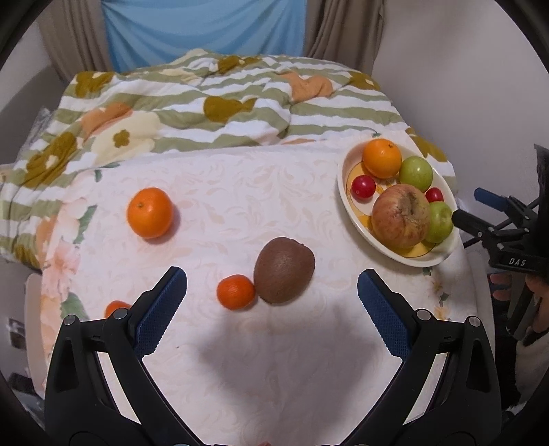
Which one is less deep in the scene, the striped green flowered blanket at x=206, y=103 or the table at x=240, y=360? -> table
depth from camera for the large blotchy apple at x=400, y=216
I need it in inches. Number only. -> 7.1
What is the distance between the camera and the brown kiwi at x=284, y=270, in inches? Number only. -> 6.9
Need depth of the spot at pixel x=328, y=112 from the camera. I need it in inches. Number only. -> 27.0
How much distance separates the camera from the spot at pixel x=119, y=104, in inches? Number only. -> 23.0
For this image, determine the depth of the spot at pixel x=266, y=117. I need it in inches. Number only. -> 21.0
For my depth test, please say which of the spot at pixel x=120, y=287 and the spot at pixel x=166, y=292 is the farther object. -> spot at pixel x=120, y=287
